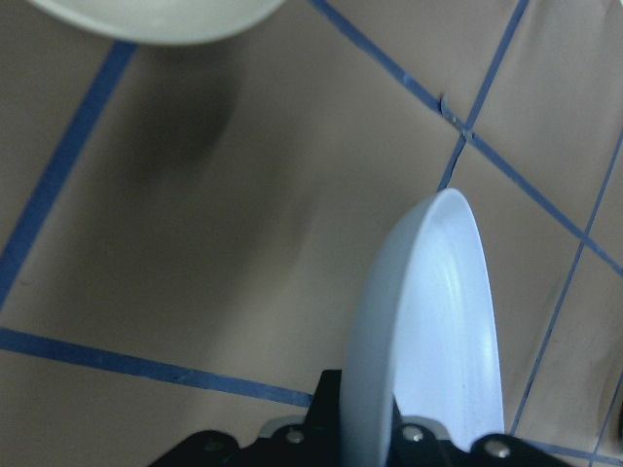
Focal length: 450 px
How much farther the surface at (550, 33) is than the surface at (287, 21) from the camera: 14 centimeters.
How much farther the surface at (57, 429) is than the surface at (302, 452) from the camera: 12 centimeters.
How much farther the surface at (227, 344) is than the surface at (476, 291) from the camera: 4 centimeters.
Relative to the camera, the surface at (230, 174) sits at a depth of 26 centimeters.
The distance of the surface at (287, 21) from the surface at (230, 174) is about 10 centimeters.
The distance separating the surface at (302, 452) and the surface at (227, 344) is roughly 18 centimeters.
